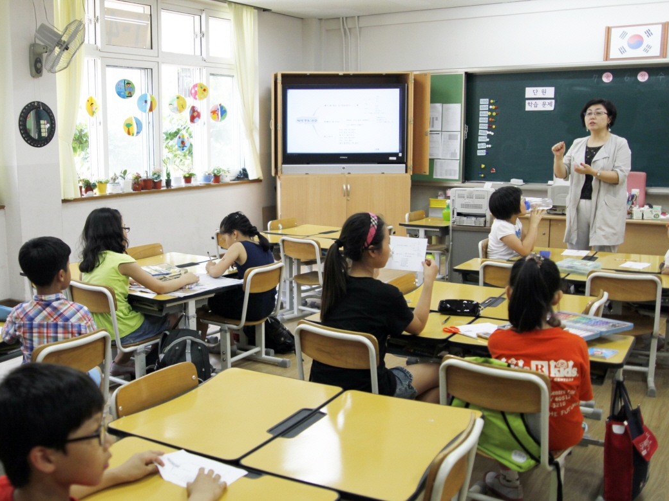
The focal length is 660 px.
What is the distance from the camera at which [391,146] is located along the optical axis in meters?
7.67

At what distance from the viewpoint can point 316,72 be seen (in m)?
7.65

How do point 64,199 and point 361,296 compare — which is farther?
point 64,199

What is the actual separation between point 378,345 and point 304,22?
6952 mm

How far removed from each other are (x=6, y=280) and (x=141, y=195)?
1.51m

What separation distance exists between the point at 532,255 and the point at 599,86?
5.09 meters

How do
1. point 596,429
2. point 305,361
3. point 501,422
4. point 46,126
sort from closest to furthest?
1. point 501,422
2. point 596,429
3. point 305,361
4. point 46,126

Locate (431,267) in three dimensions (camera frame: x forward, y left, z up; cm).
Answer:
(290, -42, -8)

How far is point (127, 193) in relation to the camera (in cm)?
647

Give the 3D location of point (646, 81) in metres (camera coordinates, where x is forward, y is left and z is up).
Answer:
(6.59, -3.13, 1.69)

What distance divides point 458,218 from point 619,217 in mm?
1505

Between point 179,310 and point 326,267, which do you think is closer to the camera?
point 326,267

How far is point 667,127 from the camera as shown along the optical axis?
6578mm

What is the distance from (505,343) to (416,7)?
6218mm

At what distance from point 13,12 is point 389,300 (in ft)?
14.6

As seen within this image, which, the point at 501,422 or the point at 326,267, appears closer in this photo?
the point at 501,422

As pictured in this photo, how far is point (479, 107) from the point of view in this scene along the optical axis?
7532 mm

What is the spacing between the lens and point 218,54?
7574 millimetres

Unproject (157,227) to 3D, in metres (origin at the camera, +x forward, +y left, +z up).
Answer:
(6.85, 1.82, 0.23)

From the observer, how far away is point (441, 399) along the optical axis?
7.51 feet

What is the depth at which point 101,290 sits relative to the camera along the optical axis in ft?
11.1

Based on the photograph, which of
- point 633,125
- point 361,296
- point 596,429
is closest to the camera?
point 361,296

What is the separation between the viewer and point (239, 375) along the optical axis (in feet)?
7.36
